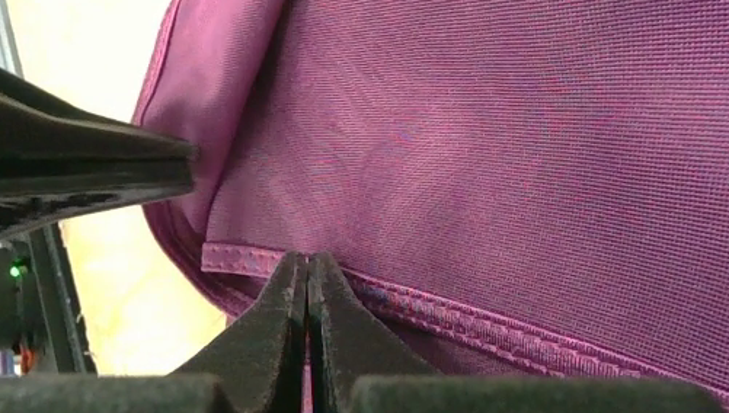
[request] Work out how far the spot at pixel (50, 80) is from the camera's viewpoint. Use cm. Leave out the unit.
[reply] 36.7
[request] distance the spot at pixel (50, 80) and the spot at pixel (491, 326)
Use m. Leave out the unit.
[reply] 0.345
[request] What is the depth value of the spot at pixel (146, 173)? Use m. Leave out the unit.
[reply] 0.137
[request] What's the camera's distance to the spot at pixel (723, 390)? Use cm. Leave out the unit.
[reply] 8.8
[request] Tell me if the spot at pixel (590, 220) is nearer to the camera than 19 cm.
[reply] Yes
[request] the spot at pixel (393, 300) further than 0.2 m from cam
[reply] No
